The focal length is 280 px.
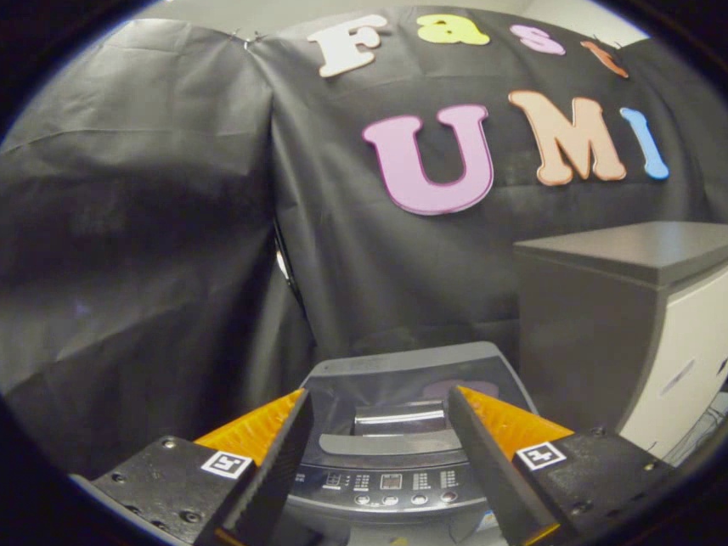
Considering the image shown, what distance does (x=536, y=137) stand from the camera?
1.226 feet

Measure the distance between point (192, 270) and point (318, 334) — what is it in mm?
266

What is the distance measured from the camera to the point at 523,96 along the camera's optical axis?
35.8 cm

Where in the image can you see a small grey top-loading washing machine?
(410, 374)

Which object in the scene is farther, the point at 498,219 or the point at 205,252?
the point at 498,219

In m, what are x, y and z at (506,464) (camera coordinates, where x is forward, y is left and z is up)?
(0.061, -0.046, -0.072)

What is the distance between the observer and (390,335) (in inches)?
19.85

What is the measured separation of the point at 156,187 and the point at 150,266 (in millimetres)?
125

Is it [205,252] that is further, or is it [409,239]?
[409,239]

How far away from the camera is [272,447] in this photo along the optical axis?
0.275 ft

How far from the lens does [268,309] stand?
19.16 inches

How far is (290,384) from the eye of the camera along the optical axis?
48.0cm

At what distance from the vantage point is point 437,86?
1.300 feet

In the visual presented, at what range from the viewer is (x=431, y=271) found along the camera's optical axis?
47.8 cm

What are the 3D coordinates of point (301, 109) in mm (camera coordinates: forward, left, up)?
(453, 130, 374)

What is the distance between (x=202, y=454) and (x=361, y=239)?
1.505ft

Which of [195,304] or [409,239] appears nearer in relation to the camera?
[195,304]

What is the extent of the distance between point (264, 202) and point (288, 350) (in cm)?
31.7
